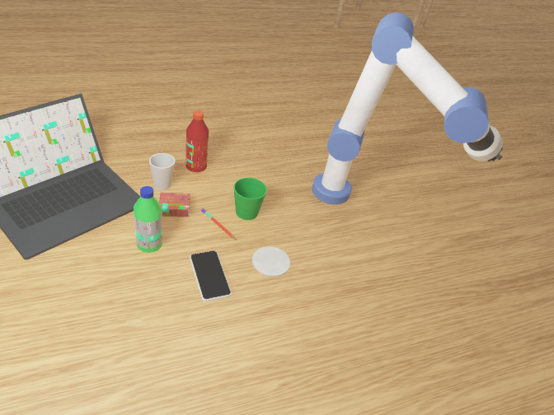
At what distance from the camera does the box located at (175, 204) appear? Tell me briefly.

The estimated depth of the box located at (175, 204) from the camera is 125.4 centimeters.

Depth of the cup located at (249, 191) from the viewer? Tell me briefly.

Along the camera's viewing axis, the cup located at (249, 191) is 130.7 centimeters out.

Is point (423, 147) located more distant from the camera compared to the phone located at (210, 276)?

Yes.

